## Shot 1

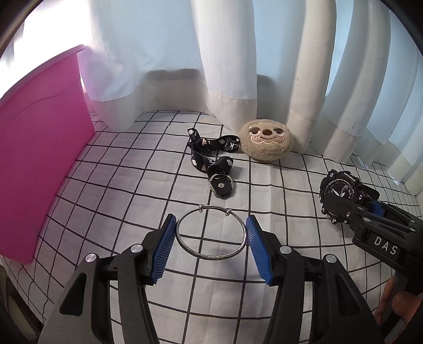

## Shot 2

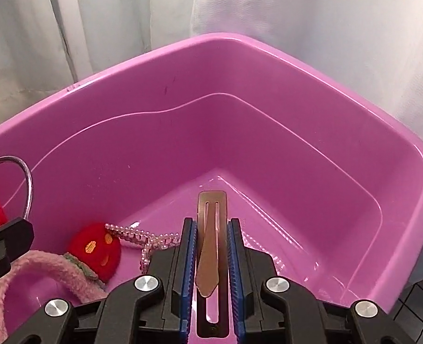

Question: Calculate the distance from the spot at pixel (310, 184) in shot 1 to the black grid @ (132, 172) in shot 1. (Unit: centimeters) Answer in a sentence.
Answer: The straight-line distance between the spot at pixel (310, 184) in shot 1 and the black grid @ (132, 172) in shot 1 is 25.8 cm.

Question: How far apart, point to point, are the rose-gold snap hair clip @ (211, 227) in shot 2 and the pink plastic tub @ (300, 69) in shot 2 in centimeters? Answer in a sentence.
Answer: Measured in 3D, the distance from the rose-gold snap hair clip @ (211, 227) in shot 2 to the pink plastic tub @ (300, 69) in shot 2 is 16.9 cm.

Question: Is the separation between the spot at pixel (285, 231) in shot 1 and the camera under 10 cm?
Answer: no

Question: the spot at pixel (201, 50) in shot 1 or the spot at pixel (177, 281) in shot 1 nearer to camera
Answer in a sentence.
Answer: Between the spot at pixel (201, 50) in shot 1 and the spot at pixel (177, 281) in shot 1, the one more in the foreground is the spot at pixel (177, 281) in shot 1.

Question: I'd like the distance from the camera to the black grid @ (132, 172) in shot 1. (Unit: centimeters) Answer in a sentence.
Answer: The camera sees the black grid @ (132, 172) in shot 1 at a depth of 21.0 cm.

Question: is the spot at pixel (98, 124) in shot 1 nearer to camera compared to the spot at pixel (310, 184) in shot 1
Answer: no

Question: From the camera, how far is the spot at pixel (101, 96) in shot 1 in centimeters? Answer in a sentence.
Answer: The camera is separated from the spot at pixel (101, 96) in shot 1 by 21.3 cm.

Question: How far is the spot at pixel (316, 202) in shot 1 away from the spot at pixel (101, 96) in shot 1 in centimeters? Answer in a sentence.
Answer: The vector from the spot at pixel (316, 202) in shot 1 to the spot at pixel (101, 96) in shot 1 has a length of 38.7 cm.

